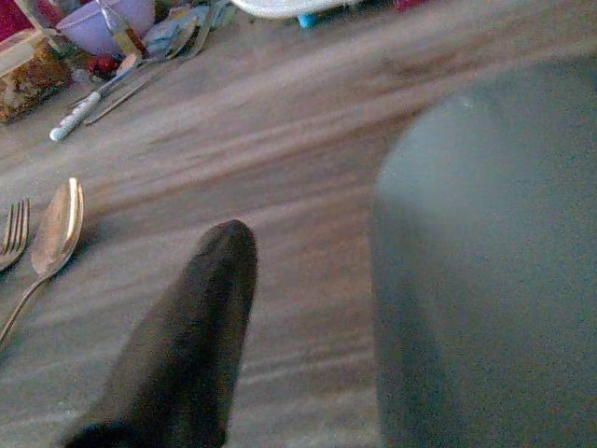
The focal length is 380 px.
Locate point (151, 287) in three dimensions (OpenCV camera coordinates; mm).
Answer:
(-71, 33, 184)

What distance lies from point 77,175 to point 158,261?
16.7 cm

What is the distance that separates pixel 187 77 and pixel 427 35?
9.14 inches

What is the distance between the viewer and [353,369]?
12.4 cm

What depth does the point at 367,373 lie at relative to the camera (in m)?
0.122

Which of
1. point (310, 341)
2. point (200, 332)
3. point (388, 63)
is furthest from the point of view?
point (388, 63)

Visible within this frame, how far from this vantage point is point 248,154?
9.30 inches

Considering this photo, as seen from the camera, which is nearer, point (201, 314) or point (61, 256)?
point (201, 314)

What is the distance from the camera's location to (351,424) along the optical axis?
0.372 feet

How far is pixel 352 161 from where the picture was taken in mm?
197

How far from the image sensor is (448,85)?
0.703ft

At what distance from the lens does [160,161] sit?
0.891 ft

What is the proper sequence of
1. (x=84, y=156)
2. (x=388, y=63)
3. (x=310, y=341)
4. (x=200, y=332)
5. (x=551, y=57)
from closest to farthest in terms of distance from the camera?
(x=200, y=332), (x=310, y=341), (x=551, y=57), (x=388, y=63), (x=84, y=156)

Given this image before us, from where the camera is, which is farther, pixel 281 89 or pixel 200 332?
pixel 281 89

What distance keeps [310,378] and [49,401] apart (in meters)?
0.116

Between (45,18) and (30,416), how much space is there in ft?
2.293

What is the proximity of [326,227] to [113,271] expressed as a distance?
0.393ft

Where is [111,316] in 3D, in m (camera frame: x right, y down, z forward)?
(-0.089, 0.047, 0.180)

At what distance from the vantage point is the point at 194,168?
0.247 meters

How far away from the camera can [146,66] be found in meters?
0.456

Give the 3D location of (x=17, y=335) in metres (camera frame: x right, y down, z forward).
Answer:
(-0.145, 0.060, 0.195)

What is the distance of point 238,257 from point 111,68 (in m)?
0.506

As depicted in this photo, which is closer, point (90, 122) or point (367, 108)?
point (367, 108)
